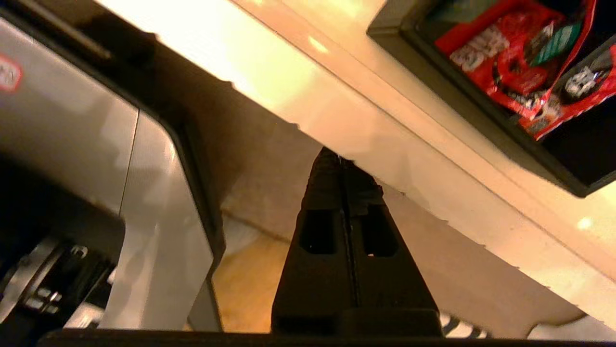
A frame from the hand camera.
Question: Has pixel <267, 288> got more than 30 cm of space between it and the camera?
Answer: yes

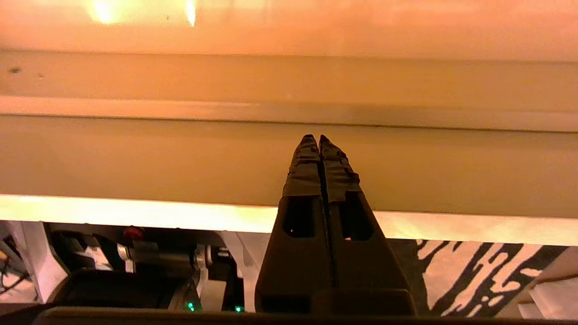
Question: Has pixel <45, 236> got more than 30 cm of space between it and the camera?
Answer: yes

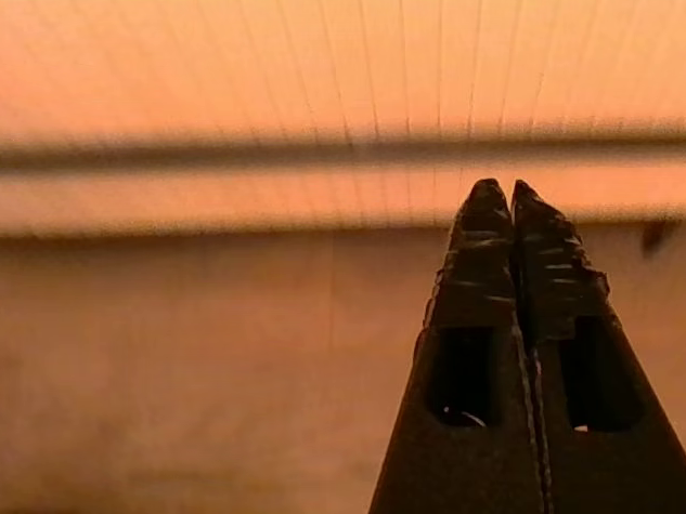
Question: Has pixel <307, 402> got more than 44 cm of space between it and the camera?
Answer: yes

